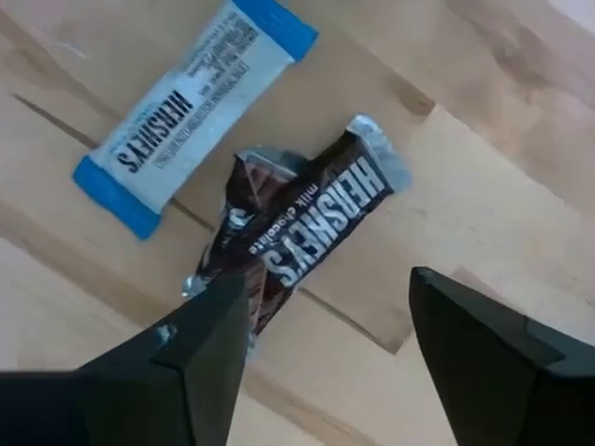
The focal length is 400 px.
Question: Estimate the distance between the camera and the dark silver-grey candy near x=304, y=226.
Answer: About 5.2in.

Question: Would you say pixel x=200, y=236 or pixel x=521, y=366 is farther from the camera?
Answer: Pixel x=200, y=236.

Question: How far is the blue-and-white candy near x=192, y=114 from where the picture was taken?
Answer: About 5.3in.

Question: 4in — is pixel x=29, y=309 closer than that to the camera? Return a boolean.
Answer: False

